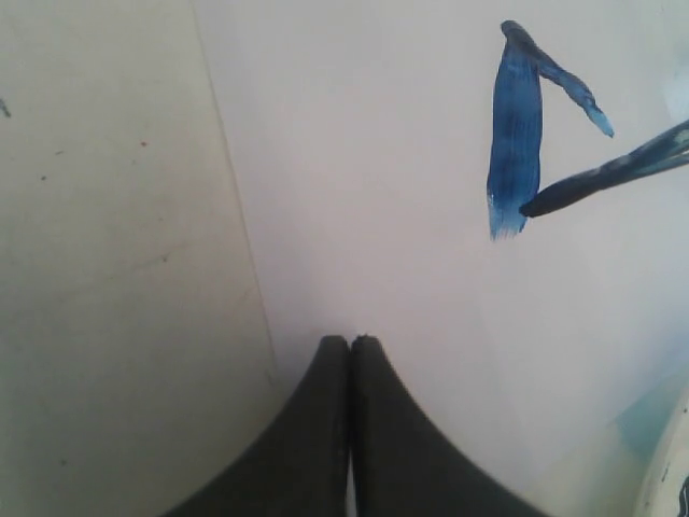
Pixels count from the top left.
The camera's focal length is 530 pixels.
What is the distance between the camera and the blue-stained bristles near [603, 179] in meters? -> approx. 0.238 metres
what is distance of the blue triangle near [516, 140] to the camera
[meters] -> approx. 0.206 metres
What depth would a depth sensor at the camera report for pixel [325, 273] in meters? -> approx. 0.137 metres
